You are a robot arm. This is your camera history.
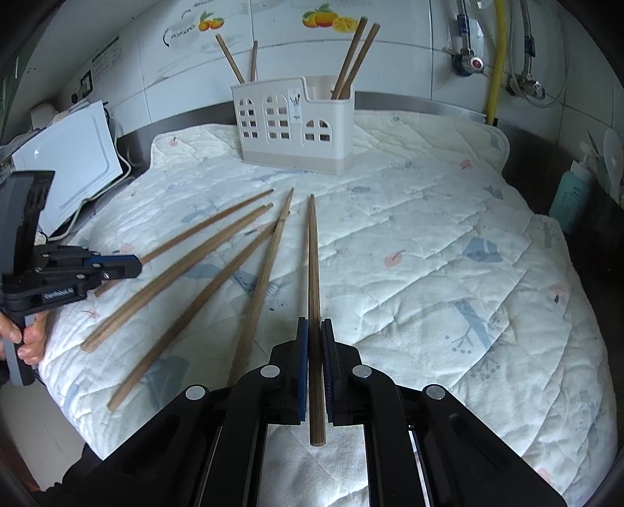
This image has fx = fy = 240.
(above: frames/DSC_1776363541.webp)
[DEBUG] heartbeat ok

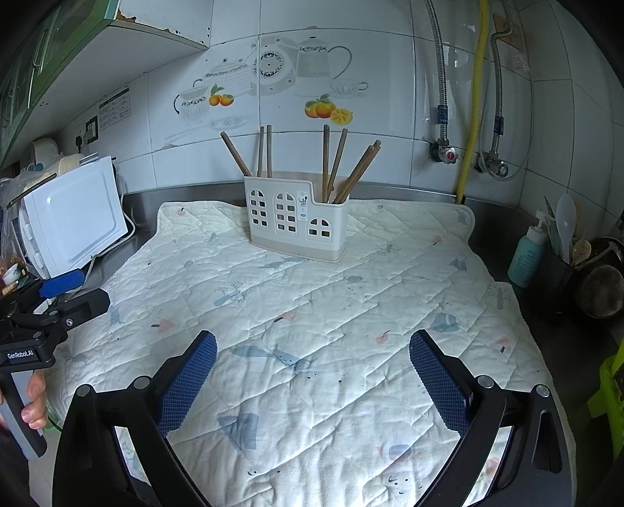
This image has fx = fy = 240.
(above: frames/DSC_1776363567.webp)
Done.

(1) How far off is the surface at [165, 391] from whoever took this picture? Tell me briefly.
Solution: That's 6.2 cm.
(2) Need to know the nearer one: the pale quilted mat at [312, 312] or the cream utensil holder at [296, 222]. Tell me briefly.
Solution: The pale quilted mat, it seems.
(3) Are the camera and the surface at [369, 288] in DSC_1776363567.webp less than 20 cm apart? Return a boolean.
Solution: False
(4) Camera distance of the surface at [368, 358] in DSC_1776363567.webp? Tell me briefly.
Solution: Around 25.0 cm.
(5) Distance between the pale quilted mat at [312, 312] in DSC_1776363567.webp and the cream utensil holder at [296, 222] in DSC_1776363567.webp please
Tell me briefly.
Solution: About 16.8 cm.
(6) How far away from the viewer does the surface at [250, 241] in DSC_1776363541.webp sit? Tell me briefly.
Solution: It's about 21.6 cm away.
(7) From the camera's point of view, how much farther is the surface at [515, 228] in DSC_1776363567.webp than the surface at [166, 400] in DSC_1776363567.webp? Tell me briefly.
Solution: Depth difference is 37.8 cm.
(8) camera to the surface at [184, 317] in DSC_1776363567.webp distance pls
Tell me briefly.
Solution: I'd estimate 30.0 cm.
